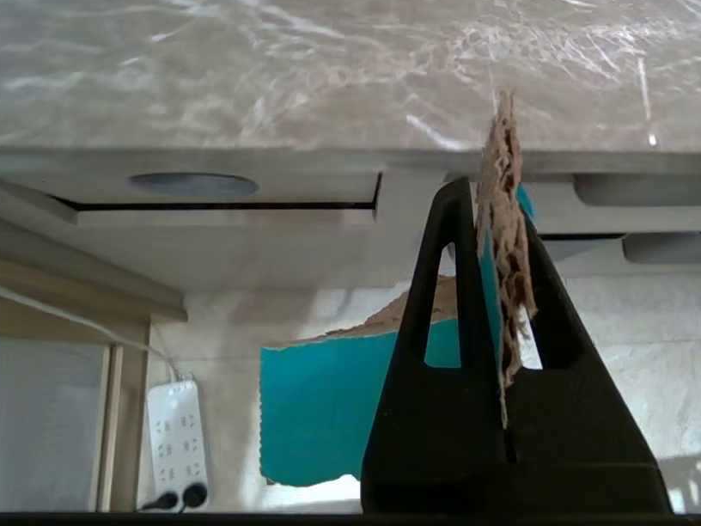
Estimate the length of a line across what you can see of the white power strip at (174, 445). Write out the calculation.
True span ≈ 9.3 cm
Opposite edges: (150, 448), (204, 442)
Span in the image = √((204 - 150)² + (448 - 442)²) = 54 px
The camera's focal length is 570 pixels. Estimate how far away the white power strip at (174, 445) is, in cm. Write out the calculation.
Distance = focal length × true span / span in the image = 570 × 9.3 / 54 = 98.2 cm
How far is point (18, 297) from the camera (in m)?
0.60
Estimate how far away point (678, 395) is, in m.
1.18
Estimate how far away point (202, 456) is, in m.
1.03
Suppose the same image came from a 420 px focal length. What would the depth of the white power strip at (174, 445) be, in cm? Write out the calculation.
Distance = focal length × true span / span in the image = 420 × 9.3 / 54 = 72.3 cm
